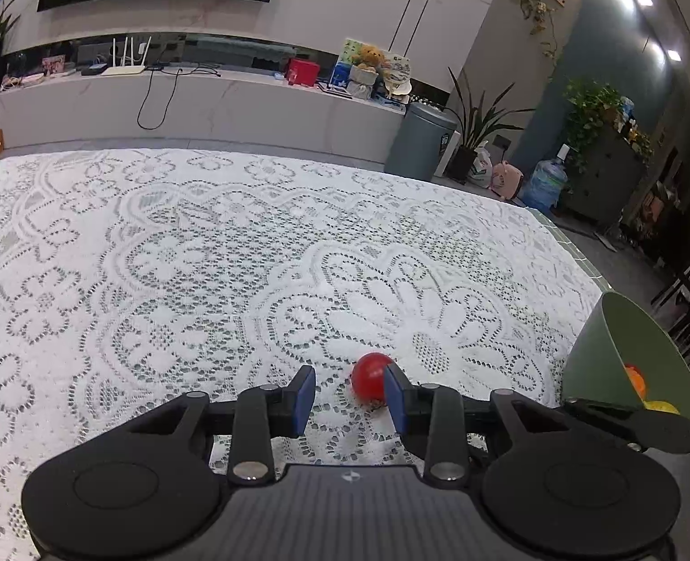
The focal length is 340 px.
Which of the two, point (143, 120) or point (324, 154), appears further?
point (324, 154)

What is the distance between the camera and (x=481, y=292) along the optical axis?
1.036ft

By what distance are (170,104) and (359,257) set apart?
4.599 ft

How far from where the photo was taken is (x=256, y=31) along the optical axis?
49.97 inches

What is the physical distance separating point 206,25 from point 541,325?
5.795ft

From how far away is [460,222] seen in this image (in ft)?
1.410

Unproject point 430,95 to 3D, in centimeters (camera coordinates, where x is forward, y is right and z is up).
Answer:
(177.4, 51.1, 112.5)

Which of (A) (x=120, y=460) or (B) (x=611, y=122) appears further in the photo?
(B) (x=611, y=122)

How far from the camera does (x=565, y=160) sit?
205.8 cm

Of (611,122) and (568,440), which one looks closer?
(568,440)

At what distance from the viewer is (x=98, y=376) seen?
5.51 inches

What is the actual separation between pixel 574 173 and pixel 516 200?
2.136ft

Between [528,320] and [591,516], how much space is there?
0.305 m

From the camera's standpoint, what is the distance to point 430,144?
1464mm

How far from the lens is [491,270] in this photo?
0.357 meters

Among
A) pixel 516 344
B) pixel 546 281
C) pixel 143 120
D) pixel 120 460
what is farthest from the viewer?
pixel 143 120

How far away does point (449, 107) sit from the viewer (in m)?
1.840

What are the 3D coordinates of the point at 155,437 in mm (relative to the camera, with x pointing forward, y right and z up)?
(63, -45, -36)

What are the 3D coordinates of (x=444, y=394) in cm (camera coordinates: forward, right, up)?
(9.6, 3.0, -3.5)

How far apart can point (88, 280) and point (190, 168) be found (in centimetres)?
19.0

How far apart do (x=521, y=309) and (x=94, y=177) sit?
0.470m

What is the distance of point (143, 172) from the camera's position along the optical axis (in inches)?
11.69

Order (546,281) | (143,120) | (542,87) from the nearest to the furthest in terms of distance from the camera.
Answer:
(546,281)
(143,120)
(542,87)
